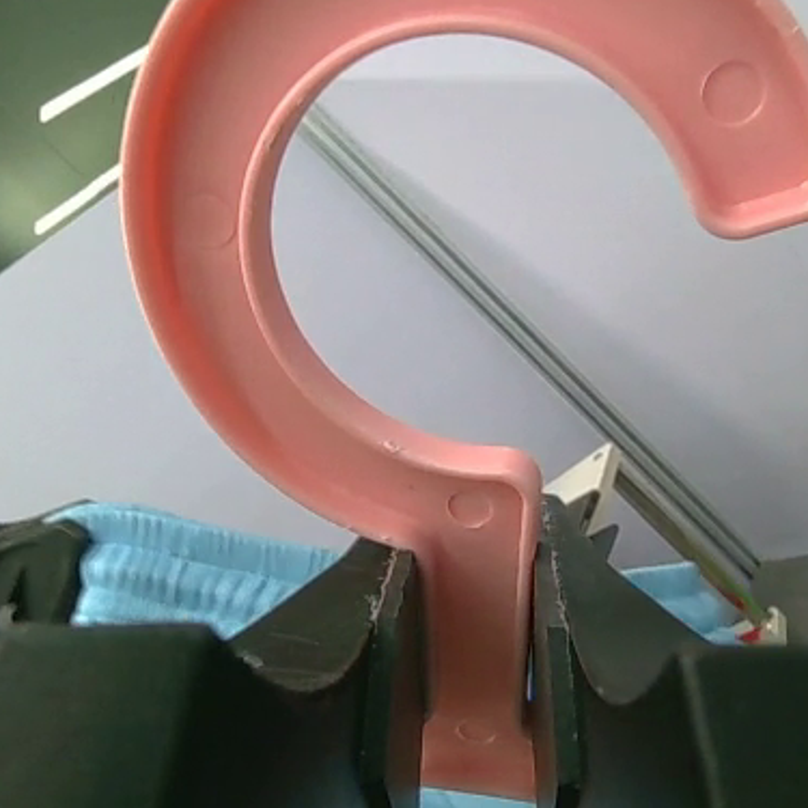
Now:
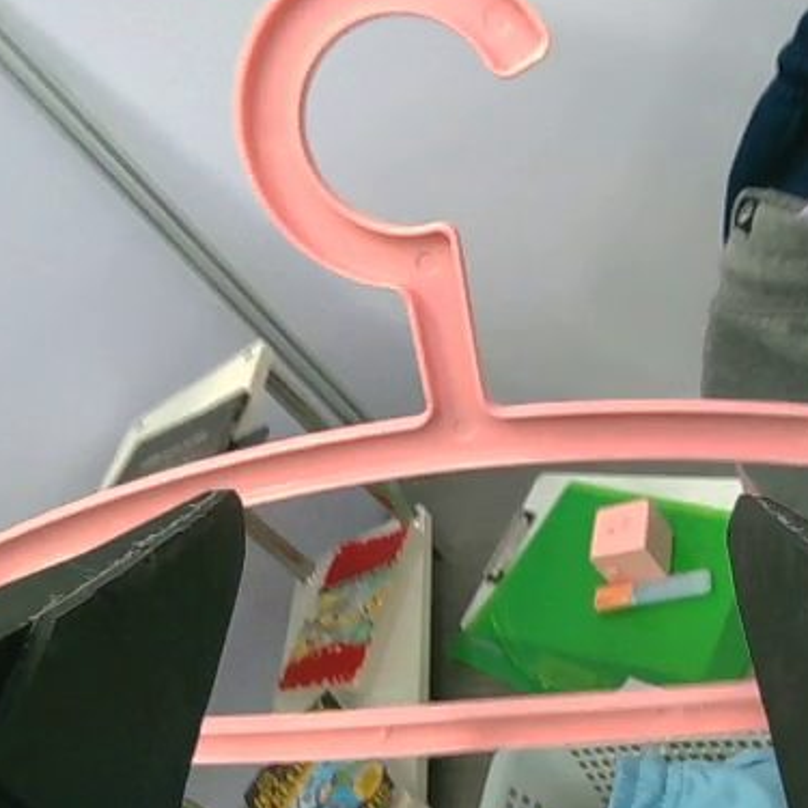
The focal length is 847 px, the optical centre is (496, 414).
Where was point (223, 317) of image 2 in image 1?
[573, 422]
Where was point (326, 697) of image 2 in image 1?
hidden
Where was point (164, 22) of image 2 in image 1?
[518, 165]
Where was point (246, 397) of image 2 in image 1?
[597, 497]
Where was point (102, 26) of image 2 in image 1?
[467, 177]
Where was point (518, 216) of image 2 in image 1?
out of view
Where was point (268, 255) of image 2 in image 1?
[612, 360]
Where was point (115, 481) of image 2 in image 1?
hidden
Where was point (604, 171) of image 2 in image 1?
out of view
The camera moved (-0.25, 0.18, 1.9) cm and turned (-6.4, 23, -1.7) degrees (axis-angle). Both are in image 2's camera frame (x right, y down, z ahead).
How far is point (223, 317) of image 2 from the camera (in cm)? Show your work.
Same point in image 1: (573, 422)
Lens distortion: small
Corrected for the turn = (573, 422) rotated by (6.4, -23, 1.7) degrees = (224, 321)
Disparity in y = 321 − 317 = 4 px, too small to triangulate
Depth ≈ 105.3 cm
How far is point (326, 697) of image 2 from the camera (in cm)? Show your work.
Same point in image 1: hidden, so can't triangulate
Depth ≈ 84.3 cm
